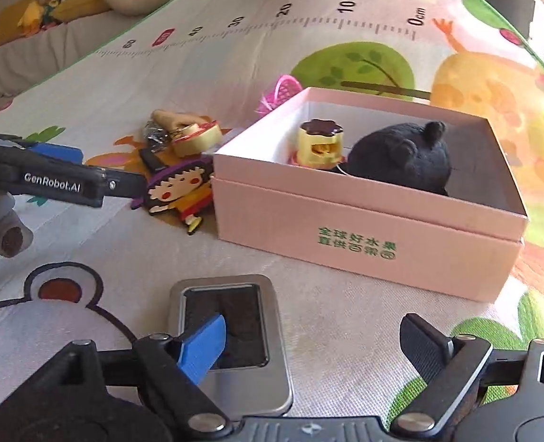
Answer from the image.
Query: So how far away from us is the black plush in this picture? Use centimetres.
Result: Somewhere near 24.5 centimeters.
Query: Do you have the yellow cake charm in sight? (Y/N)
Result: Y
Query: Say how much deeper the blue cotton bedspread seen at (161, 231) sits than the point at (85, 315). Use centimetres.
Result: I'd need a view that shows the blue cotton bedspread, and this one doesn't.
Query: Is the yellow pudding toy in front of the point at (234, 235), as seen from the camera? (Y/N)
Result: N
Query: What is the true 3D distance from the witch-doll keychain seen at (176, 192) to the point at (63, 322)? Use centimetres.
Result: Around 14.8 centimeters, point to point.
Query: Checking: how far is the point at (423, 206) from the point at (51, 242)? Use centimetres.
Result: It comes to 28.7 centimeters.
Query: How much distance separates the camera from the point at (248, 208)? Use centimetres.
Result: Around 23.3 centimeters.
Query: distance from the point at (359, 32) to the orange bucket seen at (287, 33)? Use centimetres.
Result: The camera can't see the orange bucket from here.
